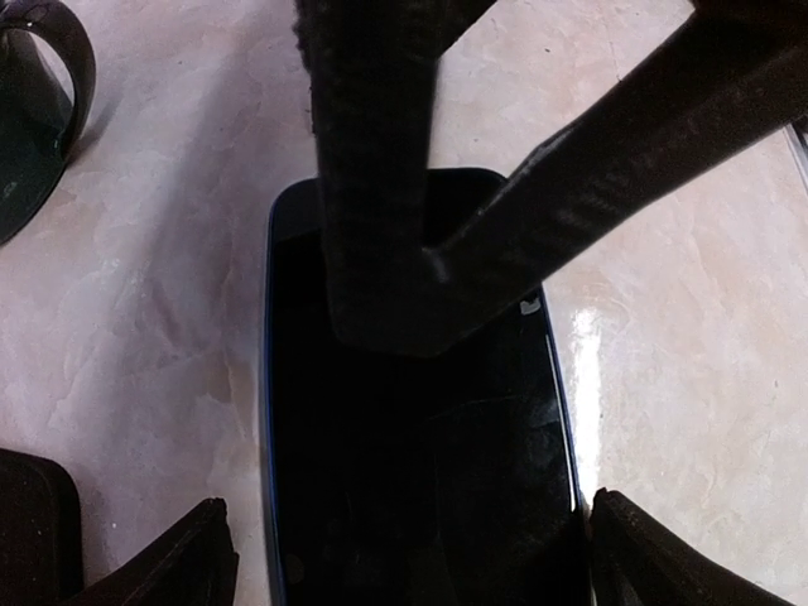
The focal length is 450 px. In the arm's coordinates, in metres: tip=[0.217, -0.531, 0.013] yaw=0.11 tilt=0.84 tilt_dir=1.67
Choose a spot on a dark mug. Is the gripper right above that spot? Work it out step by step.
Dark mug: at (41, 123)
Where the gripper would land: (411, 524)
Gap right in the picture ≈ -0.132 m
Gap up in the picture ≈ 0.117 m
Picture right, in the arm's axes = (cos(yaw), sin(yaw)) = (cos(0.11), sin(0.11)) = (0.994, 0.110)
Picture up, in the arm's axes = (-sin(yaw), cos(yaw)) = (-0.110, 0.994)
Move = gap right × picture right + gap up × picture up = -0.132 × (0.994, 0.110) + 0.117 × (-0.110, 0.994) = (-0.144, 0.102) m
New position = tip + move = (0.217, -0.531) + (-0.144, 0.102) = (0.073, -0.429) m
Distance to move = √((-0.144)² + 0.102²) = 0.176 m
Lined up (within 0.02 m)? 0.176 ≥ 0.02, so no
